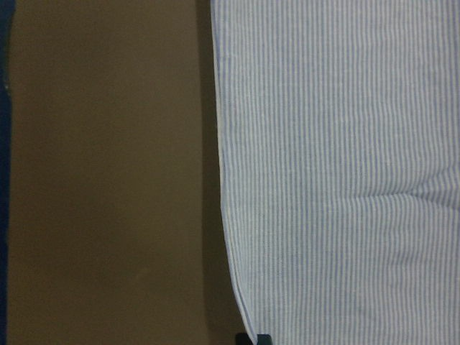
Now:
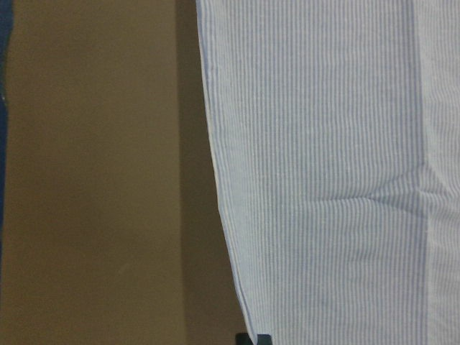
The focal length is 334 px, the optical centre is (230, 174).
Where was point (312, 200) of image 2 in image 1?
[347, 196]
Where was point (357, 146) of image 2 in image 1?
[397, 136]
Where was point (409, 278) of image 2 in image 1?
[456, 283]
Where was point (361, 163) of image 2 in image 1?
[401, 155]
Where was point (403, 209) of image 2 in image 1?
[450, 207]
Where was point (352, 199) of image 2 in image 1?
[392, 195]
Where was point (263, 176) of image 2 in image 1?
[292, 170]
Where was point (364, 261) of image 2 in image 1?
[406, 264]
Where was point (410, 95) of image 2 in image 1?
[455, 78]
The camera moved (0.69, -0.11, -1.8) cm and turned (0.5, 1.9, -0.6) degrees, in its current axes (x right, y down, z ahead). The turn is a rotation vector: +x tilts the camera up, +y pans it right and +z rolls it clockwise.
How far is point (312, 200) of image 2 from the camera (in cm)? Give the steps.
In image 1: (347, 196)
Lens distortion: small
Corrected for the turn = (347, 196) rotated by (-0.5, -1.9, 0.6) degrees = (335, 200)
Parallax in x = 335 - 312 = 23 px
Pixels from centre = 335 - 230 = 105 px
Depth = (focal length * move right - pixels from centre * move ahead) / parallax = (334 * 0.69 - 105 * (-1.8)) / 23 = (230.46 - (-189)) / 23 = 419.46 / 23 = 18.2 cm
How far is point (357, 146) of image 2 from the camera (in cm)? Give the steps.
In image 1: (397, 136)
Lens distortion: small
Corrected for the turn = (397, 136) rotated by (-0.5, -1.9, 0.6) degrees = (384, 141)
Parallax in x = 384 - 357 = 27 px
Pixels from centre = 384 - 230 = 154 px
Depth = (focal length * move right - pixels from centre * move ahead) / parallax = (334 * 0.69 - 154 * (-1.8)) / 27 = (230.46 - (-277.2)) / 27 = 507.66 / 27 = 18.8 cm
